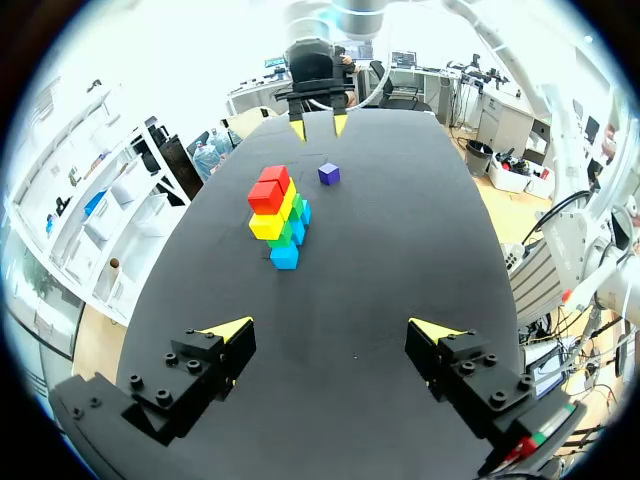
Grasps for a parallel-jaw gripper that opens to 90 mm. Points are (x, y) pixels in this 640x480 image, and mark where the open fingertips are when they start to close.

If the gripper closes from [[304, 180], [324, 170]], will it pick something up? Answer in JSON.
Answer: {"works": false, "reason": "misses"}

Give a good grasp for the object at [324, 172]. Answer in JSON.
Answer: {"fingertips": [[314, 186], [344, 171]]}

